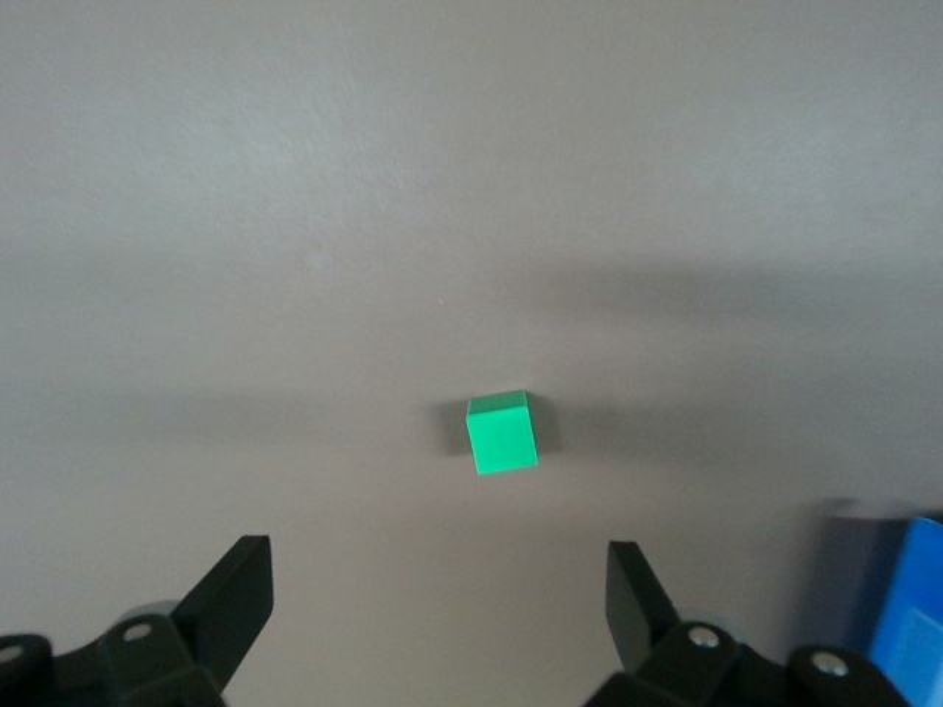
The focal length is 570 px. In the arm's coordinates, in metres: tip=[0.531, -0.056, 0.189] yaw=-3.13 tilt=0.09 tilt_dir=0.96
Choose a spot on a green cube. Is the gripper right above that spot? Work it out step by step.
Green cube: at (498, 419)
Where the gripper would land: (471, 429)
Error right in the picture ≈ 0.015 m
Error up in the picture ≈ 0.006 m
Picture right, in the arm's axes = (cos(yaw), sin(yaw)) = (cos(-3.13), sin(-3.13)) = (-1.000, -0.012)
Picture up, in the arm's axes = (-sin(yaw), cos(yaw)) = (0.012, -1.000)
Move = error right * picture right + error up * picture up = 0.015 * (-1.000, -0.012) + 0.006 * (0.012, -1.000) = (-0.015, -0.006) m
Target = tip + move = (0.531, -0.056) + (-0.015, -0.006) = (0.516, -0.062) m
Distance to move = sqrt((-0.015)^2 + (-0.006)^2) = 0.016 m
Lined up (within 0.02 m)? 0.016 < 0.02, so yes
